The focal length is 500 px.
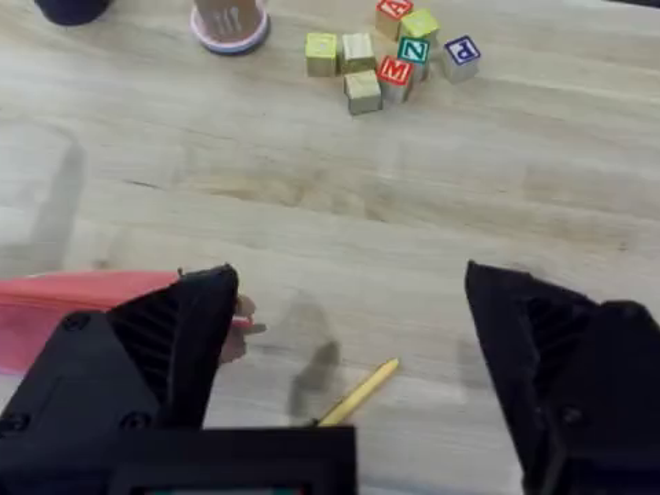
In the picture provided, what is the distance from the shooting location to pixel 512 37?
21.35 inches

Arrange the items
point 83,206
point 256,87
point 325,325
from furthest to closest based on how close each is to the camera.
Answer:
1. point 256,87
2. point 83,206
3. point 325,325

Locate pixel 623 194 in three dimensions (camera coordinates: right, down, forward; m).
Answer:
(0.287, -0.052, 0.480)

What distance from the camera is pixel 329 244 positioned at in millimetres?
465

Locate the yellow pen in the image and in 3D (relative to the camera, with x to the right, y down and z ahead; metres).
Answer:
[356, 392], at (0.022, 0.120, 0.416)

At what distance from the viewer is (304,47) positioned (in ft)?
1.766

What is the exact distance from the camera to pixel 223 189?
0.484 metres

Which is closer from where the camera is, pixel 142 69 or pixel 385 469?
pixel 385 469

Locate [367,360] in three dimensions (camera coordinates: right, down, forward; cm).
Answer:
(3.3, 9.7, 43.0)

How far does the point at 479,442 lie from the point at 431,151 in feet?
0.887

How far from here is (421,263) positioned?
0.458 metres

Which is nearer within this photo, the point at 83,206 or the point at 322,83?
the point at 83,206

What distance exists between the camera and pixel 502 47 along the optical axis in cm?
53.8

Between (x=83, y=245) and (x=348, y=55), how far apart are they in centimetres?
31.0

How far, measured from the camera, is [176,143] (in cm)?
50.1

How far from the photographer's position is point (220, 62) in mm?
533

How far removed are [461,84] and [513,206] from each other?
14.6 cm

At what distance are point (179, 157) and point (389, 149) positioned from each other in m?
0.207
